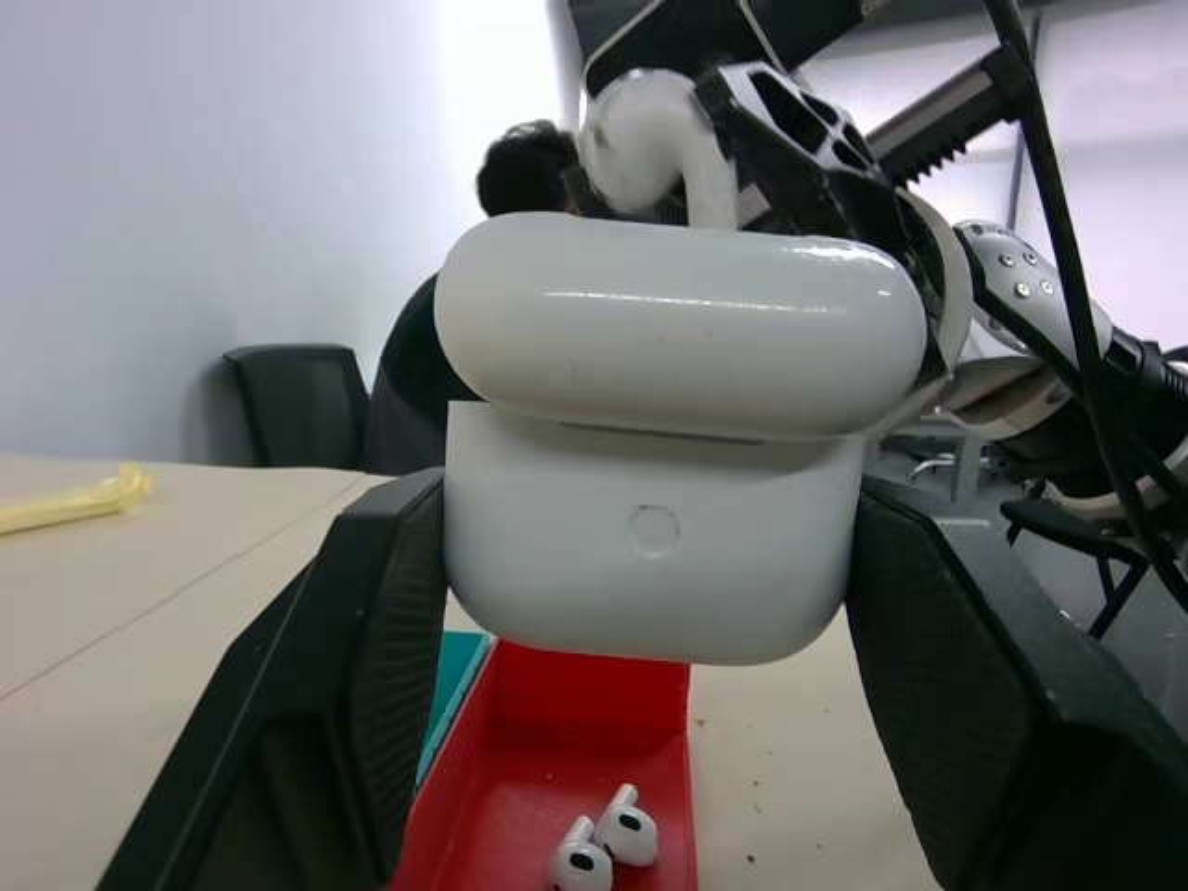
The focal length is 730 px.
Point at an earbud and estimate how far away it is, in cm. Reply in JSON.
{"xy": [628, 834], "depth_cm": 22.5}
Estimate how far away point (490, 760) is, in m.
0.278
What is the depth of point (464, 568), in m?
0.091
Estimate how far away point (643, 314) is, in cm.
7.5
